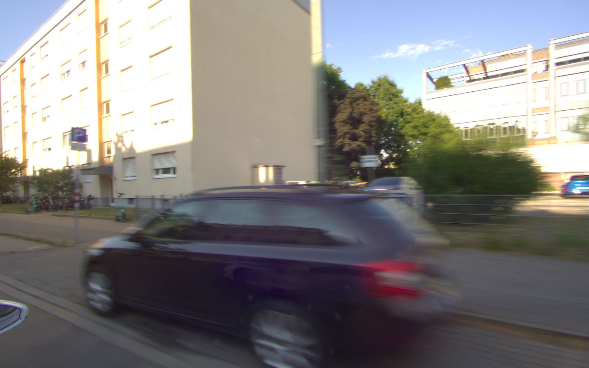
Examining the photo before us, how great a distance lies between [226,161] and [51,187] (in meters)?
14.6

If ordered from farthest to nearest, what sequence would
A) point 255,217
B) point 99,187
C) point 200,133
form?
point 99,187, point 200,133, point 255,217

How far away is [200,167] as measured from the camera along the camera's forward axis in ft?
52.2

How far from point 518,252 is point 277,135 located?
55.2 feet

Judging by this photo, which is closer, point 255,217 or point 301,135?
point 255,217

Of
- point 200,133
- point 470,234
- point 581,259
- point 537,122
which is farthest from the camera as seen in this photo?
point 537,122

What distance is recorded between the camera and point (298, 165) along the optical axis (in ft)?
76.0

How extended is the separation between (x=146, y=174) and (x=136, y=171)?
1.14m

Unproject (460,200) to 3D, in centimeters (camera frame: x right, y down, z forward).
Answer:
(427, 28, 775)

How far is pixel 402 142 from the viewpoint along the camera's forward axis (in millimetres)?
35112

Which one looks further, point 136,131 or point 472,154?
point 136,131

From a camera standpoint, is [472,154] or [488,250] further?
[472,154]

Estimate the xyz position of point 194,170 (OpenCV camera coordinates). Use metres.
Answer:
(-5.21, -0.96, 15.58)

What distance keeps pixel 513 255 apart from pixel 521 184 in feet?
8.23

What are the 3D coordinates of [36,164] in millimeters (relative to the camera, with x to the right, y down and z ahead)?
(-25881, -2432, 30121)

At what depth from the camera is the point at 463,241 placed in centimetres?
668

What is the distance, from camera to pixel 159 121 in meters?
17.4

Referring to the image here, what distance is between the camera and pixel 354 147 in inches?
949

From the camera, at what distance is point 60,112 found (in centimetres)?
2611

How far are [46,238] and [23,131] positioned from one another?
32.5 m

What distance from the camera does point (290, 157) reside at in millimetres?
22433

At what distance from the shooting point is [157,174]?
17.7m

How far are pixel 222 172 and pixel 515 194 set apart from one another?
13.6 metres
